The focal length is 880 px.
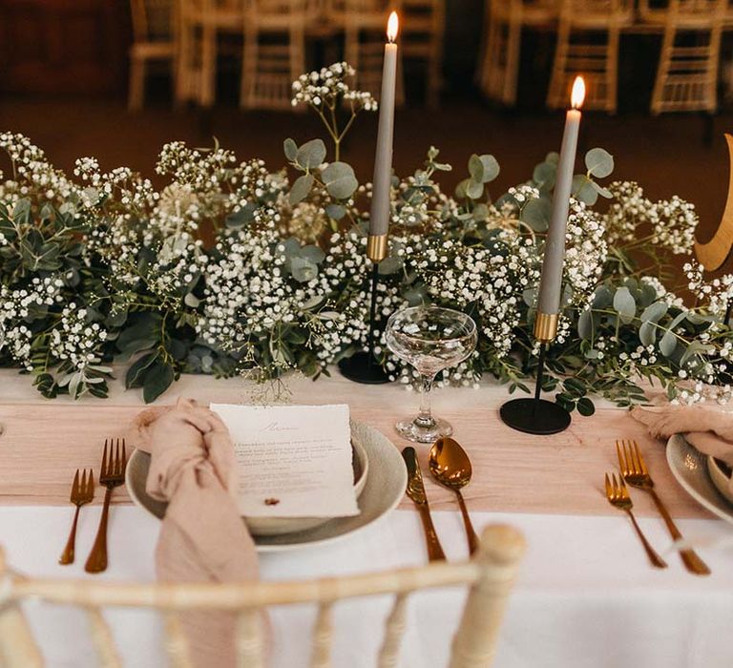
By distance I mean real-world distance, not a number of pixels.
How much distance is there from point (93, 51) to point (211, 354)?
523 centimetres

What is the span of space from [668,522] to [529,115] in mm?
5099

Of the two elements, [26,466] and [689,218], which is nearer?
[26,466]

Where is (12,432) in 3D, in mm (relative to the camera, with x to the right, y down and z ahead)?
(-511, 143, 1270)

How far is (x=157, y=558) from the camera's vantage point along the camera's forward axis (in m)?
0.90

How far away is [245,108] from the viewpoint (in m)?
5.77

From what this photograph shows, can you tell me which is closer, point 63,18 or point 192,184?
point 192,184

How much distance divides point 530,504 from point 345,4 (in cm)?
525

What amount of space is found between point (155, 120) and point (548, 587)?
5.05 metres

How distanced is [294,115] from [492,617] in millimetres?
5300

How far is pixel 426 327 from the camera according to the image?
1.35 metres

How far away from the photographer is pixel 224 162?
157 cm

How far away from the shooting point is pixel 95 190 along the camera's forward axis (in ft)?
4.93

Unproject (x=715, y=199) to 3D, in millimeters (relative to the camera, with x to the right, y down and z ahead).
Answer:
(1795, -690, 4523)

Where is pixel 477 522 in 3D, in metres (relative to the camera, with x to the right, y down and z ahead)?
(0.14, 0.24, 1.11)

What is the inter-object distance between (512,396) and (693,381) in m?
0.31

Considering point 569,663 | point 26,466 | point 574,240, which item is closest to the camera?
point 569,663

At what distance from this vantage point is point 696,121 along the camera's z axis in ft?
18.9

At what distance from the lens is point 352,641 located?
950 millimetres

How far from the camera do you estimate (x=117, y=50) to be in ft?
19.9

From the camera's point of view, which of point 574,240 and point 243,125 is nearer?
point 574,240

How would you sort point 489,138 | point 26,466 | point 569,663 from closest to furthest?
point 569,663 < point 26,466 < point 489,138

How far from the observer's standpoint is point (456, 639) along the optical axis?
0.73 metres
